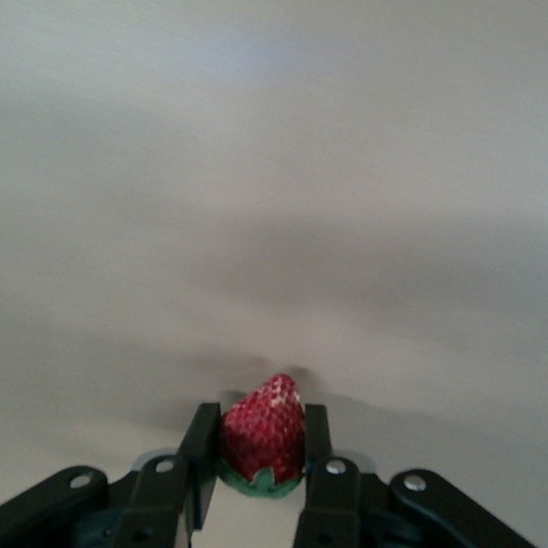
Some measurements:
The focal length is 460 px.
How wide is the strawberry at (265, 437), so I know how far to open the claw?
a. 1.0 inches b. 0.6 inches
a
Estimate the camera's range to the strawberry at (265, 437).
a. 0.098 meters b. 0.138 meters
b
